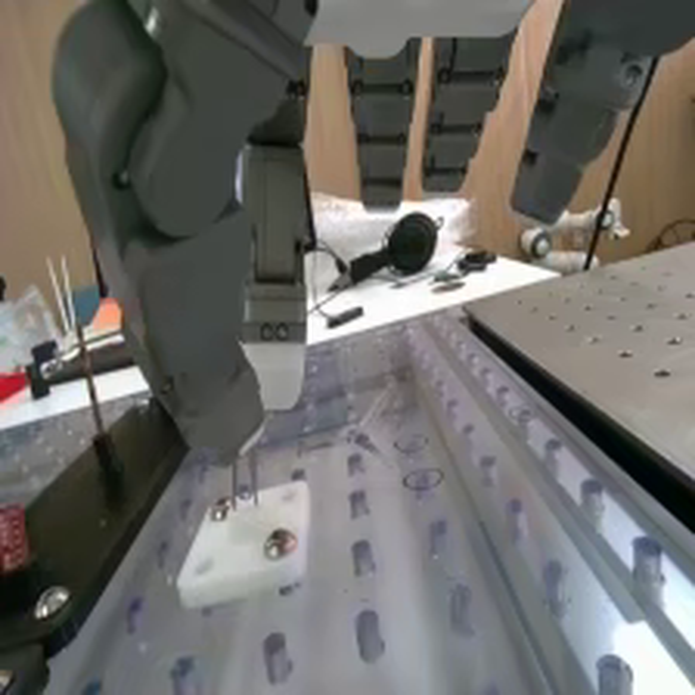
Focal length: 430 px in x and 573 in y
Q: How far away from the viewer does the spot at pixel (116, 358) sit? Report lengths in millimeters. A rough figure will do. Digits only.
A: 824
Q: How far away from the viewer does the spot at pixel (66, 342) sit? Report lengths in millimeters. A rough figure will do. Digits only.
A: 1124
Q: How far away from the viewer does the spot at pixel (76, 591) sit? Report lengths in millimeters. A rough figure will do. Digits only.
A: 137
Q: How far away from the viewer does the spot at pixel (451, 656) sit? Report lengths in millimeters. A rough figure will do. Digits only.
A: 98
